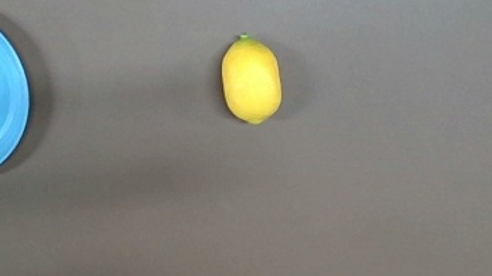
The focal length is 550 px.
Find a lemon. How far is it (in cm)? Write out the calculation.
Position in the image: (250, 78)
Edge pixels: (251, 37), (251, 122)
Apparent size = 122 - 37 = 85 px
Real size ≈ 8.7 cm
Distance from the camera = focal length × real size / apparent size = 550 × 8.7 / 85 = 56.3 cm
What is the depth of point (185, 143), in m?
0.62
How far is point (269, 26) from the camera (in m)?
0.59
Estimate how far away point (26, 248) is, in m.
0.65
